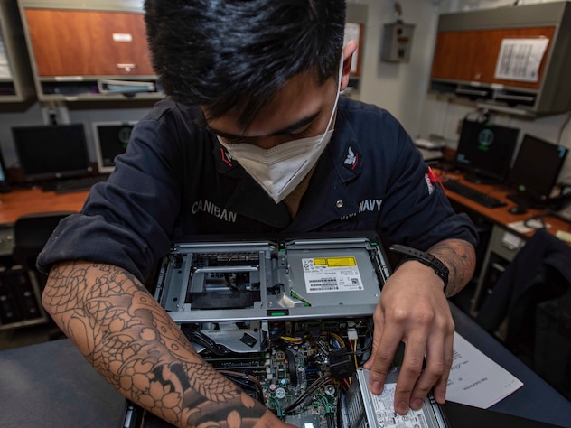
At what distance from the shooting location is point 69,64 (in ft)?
7.81

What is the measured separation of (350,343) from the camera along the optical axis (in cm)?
75

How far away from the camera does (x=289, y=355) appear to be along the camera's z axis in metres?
0.73

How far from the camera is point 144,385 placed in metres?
0.62

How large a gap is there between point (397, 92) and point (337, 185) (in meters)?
3.07

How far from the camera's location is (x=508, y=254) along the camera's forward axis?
2452 millimetres

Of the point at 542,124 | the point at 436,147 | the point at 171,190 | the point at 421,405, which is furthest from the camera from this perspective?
the point at 436,147

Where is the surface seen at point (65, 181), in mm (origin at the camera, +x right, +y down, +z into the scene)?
(-1765, -267, 2984)

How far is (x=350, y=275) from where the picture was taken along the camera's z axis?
81 centimetres

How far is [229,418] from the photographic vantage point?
1.93 ft

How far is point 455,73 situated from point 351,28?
963mm

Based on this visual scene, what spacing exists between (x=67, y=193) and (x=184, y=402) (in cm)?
269

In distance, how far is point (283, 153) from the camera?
84 centimetres

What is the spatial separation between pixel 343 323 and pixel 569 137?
2.89 metres

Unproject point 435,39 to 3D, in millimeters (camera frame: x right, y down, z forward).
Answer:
(1334, -1552, 3267)

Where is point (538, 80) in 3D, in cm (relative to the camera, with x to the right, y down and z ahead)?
(166, -88, 242)

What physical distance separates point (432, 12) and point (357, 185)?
3.28 meters

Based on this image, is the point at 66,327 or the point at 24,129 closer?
the point at 66,327

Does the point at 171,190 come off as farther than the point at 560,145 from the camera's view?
No

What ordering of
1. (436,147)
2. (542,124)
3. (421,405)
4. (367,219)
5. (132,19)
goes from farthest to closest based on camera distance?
(436,147)
(542,124)
(132,19)
(367,219)
(421,405)

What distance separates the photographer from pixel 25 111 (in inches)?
113

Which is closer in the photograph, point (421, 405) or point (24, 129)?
point (421, 405)

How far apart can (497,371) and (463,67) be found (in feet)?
8.69
